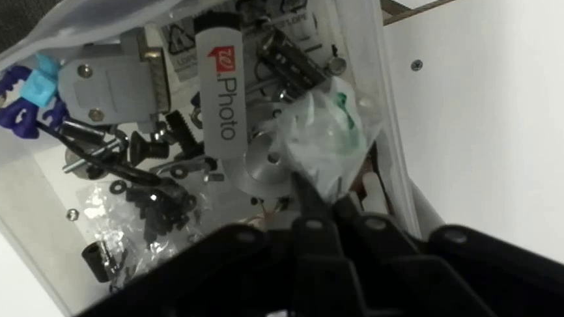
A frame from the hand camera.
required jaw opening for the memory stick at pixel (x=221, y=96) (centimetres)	1.6
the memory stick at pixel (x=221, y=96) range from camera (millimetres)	174
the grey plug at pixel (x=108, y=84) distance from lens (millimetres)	175
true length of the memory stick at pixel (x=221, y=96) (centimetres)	5.3
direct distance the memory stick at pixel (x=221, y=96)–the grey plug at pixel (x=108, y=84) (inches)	1.6
